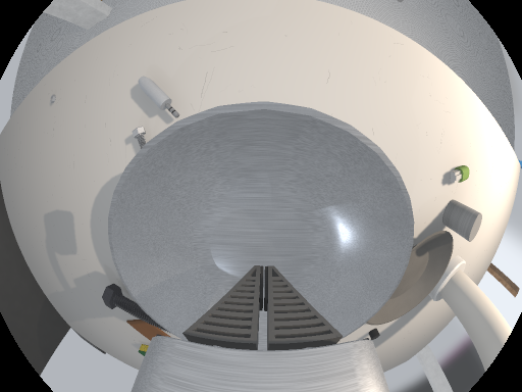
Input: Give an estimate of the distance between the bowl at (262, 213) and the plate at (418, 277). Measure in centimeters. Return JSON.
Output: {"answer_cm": 23.5}
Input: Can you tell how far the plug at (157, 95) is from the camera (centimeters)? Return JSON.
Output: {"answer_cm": 9.2}
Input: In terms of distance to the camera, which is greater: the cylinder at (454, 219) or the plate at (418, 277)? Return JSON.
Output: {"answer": "plate"}
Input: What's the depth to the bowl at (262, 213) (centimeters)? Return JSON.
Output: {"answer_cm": 12.4}
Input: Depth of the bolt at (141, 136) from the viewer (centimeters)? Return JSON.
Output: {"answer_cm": 10.4}
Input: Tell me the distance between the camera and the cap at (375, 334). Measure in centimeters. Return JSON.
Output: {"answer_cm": 18.5}
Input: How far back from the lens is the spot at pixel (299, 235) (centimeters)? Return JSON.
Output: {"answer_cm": 12.9}
